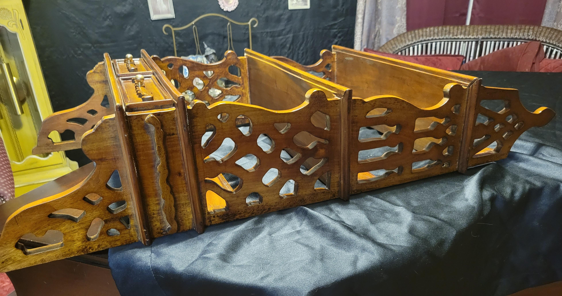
estimated 3D distance, the brass wire stand seen at x=206, y=15 to the carved scroll detail seen at x=161, y=177 (cm): 96.3
more distant of the brass wire stand / the carved scroll detail seen at x=161, y=177: brass wire stand
the carved scroll detail seen at x=161, y=177 max extent (cm): 15.8
